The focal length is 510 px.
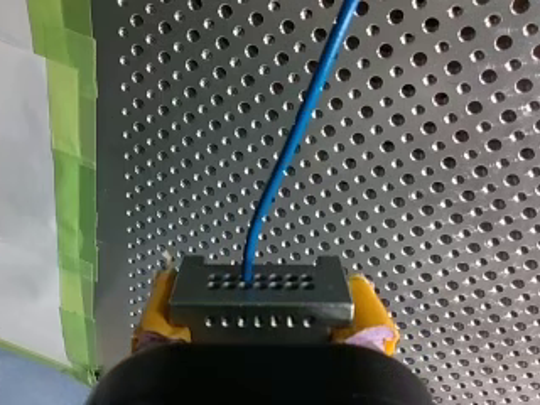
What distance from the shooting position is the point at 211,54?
0.338 meters

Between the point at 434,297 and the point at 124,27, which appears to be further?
the point at 434,297

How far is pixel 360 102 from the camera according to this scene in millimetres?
329

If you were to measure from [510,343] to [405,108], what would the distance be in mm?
222

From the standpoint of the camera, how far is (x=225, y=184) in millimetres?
402

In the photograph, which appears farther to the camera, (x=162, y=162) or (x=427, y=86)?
(x=162, y=162)

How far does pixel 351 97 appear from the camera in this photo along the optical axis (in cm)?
32.9

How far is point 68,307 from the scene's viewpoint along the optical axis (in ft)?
1.856

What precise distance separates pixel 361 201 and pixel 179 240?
169 millimetres

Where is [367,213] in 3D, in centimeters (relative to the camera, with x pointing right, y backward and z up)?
(7.2, -38.0, -0.8)

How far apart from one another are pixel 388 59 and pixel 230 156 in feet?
0.437

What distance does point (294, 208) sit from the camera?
0.394 meters

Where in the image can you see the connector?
(260, 292)

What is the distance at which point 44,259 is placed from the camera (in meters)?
0.525

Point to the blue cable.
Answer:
(291, 144)

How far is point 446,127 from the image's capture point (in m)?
0.324

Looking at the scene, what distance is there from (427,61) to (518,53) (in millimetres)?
47

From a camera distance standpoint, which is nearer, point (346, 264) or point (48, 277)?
point (346, 264)

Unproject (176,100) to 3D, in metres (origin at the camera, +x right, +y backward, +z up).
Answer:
(-0.068, -0.369, 0.074)
